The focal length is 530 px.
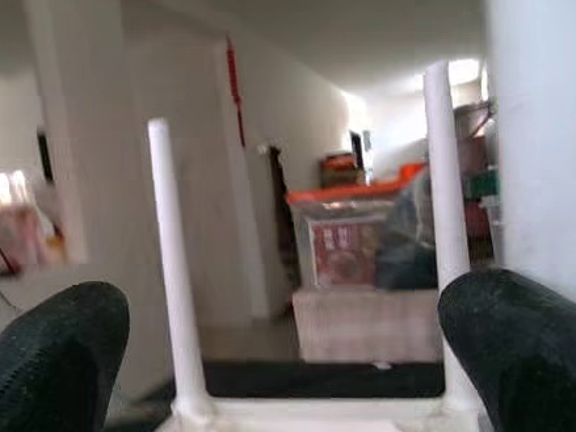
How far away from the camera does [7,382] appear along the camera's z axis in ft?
0.202

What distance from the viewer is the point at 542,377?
73mm

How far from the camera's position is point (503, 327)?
83 mm

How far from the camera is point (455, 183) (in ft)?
1.815

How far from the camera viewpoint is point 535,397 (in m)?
0.074

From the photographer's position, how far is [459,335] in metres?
0.095

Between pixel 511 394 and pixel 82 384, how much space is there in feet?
0.203

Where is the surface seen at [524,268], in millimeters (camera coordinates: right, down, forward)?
(45, 10, 105)

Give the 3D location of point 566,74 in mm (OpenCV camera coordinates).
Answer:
(48, -25, 98)

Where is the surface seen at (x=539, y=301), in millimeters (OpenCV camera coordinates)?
(36, 12, 81)

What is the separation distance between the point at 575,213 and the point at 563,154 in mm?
11

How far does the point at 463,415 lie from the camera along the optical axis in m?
0.497

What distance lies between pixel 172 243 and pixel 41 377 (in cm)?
56.5

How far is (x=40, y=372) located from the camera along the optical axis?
0.065 m

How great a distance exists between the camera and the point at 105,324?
83 mm
